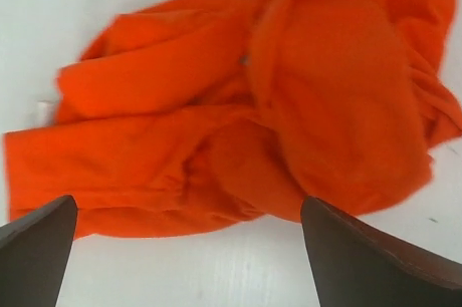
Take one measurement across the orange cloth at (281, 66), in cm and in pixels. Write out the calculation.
Real size ≈ 26.5 cm
Endpoints: (61, 91), (443, 48)
Size in pixels = √((443 − 61)² + (91 − 48)²) = 384 px
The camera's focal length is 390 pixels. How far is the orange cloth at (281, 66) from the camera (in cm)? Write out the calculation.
Depth = focal length × real size ÷ size in pixels = 390 × 26.5 ÷ 384 = 26.9 cm
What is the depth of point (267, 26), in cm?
23.4
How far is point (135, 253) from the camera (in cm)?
33.5
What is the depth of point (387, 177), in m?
0.238
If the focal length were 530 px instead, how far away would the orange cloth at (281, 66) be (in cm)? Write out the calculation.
Depth = focal length × real size ÷ size in pixels = 530 × 26.5 ÷ 384 = 36.6 cm
